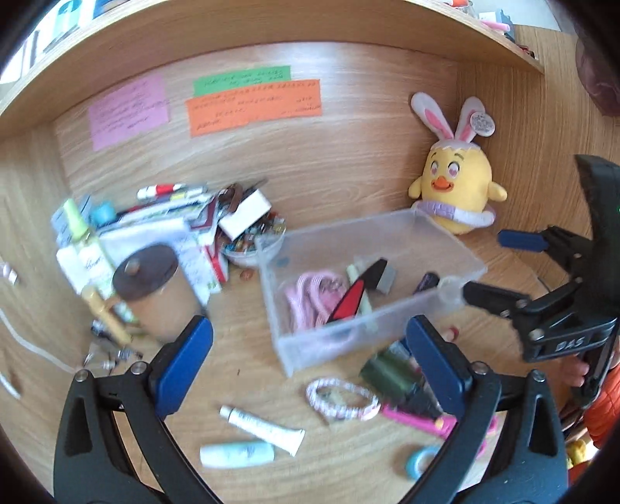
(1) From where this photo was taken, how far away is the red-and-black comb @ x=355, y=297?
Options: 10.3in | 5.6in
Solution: 10.3in
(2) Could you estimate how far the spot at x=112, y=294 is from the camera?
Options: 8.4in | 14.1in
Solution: 8.4in
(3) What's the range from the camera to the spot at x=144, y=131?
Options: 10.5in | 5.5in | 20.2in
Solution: 10.5in
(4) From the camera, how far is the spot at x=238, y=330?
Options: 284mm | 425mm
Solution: 284mm
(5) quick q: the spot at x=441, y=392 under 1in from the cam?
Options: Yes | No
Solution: No
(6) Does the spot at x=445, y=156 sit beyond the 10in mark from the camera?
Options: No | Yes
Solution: Yes
